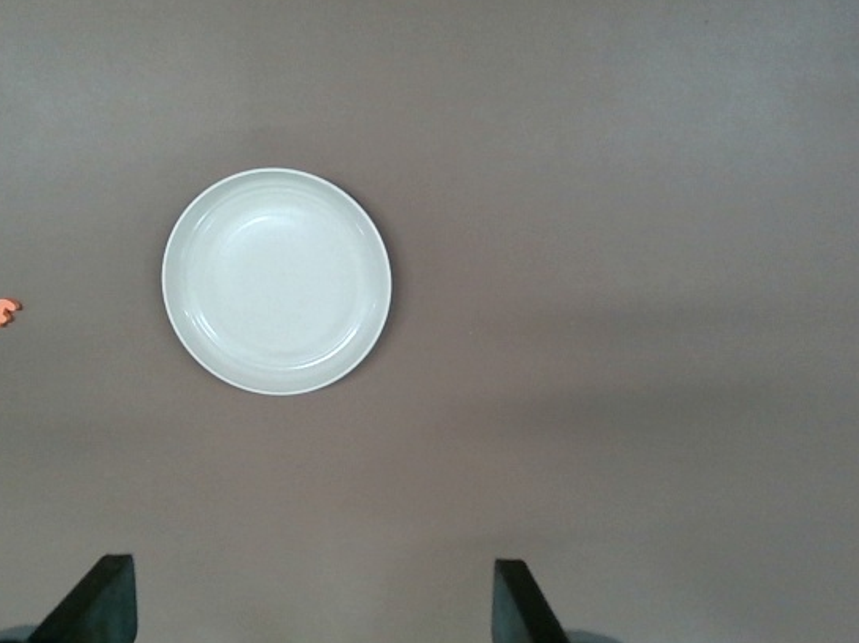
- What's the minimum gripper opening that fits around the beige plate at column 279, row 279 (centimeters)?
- The beige plate at column 279, row 279 has a width of 20.1 cm.
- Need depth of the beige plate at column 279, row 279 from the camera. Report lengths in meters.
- The beige plate at column 279, row 279 has a depth from the camera of 0.546 m.
